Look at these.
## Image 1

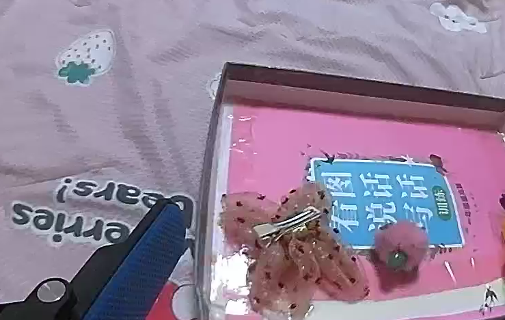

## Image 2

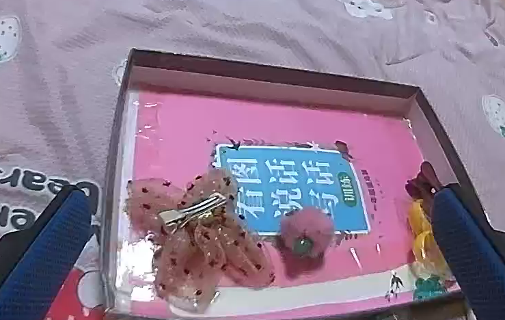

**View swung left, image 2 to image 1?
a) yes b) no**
a

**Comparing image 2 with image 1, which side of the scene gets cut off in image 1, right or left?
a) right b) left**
a

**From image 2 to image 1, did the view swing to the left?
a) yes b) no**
a

